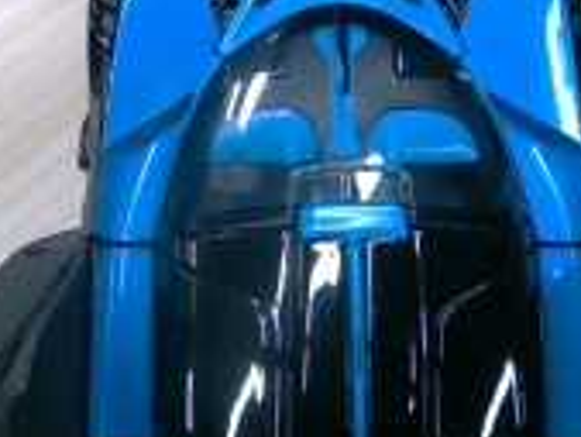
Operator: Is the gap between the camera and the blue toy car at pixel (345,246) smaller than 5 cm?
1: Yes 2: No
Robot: 2
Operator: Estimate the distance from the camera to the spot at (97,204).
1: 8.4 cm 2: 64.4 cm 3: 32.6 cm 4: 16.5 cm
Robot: 1
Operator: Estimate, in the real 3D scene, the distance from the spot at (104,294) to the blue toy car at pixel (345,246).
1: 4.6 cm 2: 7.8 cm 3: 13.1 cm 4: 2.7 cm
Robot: 4
